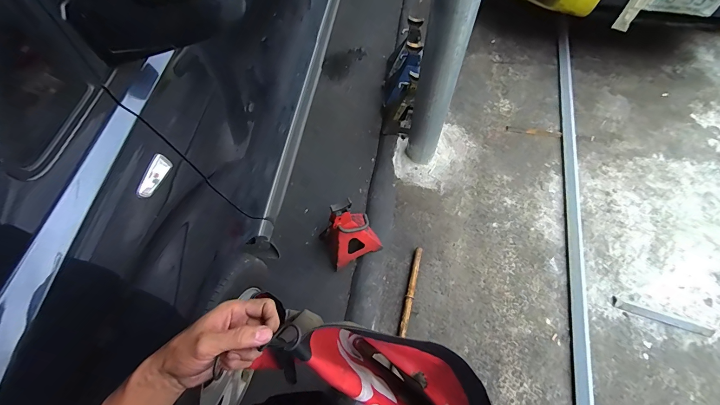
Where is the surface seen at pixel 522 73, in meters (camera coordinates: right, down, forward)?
(1.084, -0.864, 2.147)

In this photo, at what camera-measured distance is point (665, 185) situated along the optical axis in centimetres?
171.7

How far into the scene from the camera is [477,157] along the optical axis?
1.876 meters

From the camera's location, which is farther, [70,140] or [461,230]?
[461,230]

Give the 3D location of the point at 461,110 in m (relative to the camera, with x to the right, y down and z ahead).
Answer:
(0.647, -0.588, 2.050)

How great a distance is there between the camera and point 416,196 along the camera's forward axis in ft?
5.820

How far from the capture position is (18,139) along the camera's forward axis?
1.531 feet

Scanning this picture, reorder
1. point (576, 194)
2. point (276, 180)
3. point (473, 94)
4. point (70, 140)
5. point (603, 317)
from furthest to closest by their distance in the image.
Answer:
point (473, 94) → point (576, 194) → point (603, 317) → point (276, 180) → point (70, 140)

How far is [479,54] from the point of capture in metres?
2.257

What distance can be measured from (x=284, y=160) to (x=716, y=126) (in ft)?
8.053

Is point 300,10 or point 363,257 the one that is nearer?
point 300,10

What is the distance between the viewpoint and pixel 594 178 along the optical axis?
178.0 centimetres

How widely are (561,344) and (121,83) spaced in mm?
1768

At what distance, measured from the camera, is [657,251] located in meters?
1.590

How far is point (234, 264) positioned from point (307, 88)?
930 millimetres

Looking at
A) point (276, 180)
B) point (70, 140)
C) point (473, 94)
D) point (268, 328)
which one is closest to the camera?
point (268, 328)

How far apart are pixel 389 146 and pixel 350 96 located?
0.468 metres

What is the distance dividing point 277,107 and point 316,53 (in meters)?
0.596

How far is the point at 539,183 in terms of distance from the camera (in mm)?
1776

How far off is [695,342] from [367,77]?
220.6 cm

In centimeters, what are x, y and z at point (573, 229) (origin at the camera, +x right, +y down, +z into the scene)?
(109.4, 13.7, 164.7)

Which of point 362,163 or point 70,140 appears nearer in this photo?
point 70,140

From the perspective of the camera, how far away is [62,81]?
1.637ft
